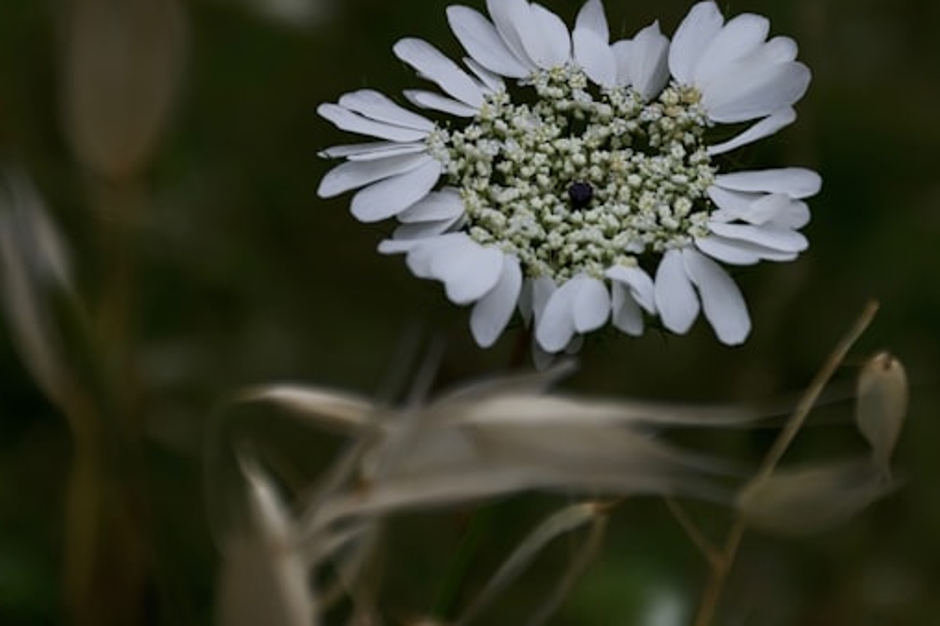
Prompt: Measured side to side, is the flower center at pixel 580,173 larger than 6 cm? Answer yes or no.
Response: no

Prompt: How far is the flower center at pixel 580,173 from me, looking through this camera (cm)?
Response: The flower center at pixel 580,173 sits about 32.0 cm away.

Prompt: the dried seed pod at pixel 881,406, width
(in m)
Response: Best guess: 0.006 m.

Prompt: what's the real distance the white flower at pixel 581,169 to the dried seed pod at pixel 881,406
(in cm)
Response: Roughly 4.5 cm in a straight line.

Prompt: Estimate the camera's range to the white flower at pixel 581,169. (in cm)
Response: Estimated at 32.0 cm.

